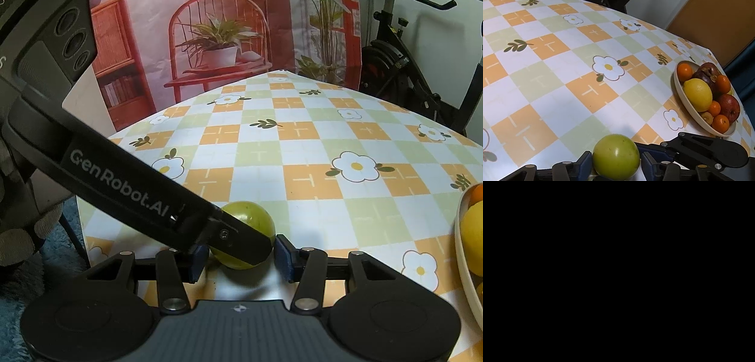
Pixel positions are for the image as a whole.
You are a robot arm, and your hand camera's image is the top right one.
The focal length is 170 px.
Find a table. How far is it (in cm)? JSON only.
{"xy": [540, 75], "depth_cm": 19.8}
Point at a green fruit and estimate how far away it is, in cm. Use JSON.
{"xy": [616, 157], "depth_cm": 13.4}
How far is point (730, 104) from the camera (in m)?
0.281
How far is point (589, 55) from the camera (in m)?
0.255
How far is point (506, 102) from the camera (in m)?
0.161
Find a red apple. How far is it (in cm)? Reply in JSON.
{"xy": [728, 107], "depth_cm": 28.2}
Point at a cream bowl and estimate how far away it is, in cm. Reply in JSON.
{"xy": [678, 86], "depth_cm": 27.6}
